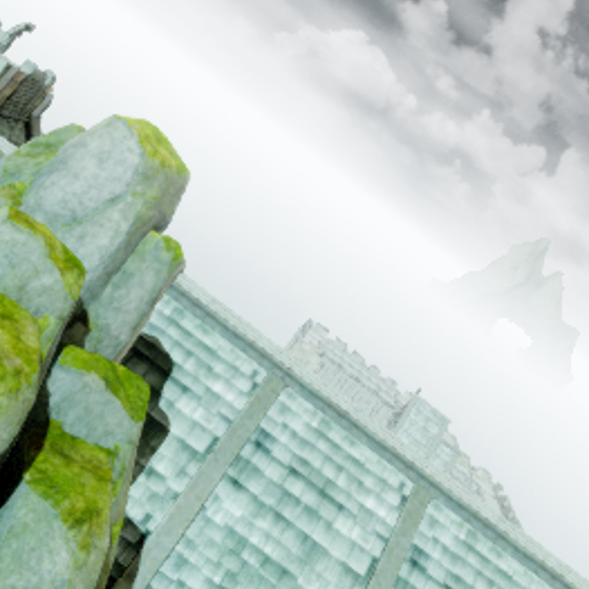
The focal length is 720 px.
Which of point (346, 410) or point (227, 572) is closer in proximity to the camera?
point (227, 572)

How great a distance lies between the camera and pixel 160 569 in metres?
22.0

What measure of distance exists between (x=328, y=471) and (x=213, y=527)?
3743 millimetres

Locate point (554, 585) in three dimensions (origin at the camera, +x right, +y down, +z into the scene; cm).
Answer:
(872, 931, 2501)

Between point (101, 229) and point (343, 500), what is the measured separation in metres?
13.2

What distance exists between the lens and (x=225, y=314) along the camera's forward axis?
25.4 m

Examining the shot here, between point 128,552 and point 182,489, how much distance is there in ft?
6.54

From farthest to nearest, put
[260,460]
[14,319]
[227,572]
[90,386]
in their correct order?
[260,460], [227,572], [90,386], [14,319]

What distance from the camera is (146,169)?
49.1 feet

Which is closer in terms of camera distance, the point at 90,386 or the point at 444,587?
the point at 90,386

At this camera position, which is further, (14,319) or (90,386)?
(90,386)

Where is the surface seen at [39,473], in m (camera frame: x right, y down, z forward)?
(-3.71, 2.51, 12.64)

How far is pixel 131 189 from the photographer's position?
1491 centimetres

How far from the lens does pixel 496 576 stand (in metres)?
24.6

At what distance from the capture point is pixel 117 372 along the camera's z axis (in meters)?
14.1

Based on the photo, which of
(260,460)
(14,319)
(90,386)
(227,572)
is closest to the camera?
(14,319)

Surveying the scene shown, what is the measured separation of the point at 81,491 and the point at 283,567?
38.5 ft

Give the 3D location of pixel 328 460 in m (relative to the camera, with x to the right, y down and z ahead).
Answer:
(1.29, 4.98, 24.57)

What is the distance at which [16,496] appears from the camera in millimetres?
12417

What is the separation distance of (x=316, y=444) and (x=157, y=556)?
5.47 m

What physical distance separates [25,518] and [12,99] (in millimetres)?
24405

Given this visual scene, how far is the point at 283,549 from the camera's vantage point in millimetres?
23182

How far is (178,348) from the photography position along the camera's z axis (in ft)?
80.7
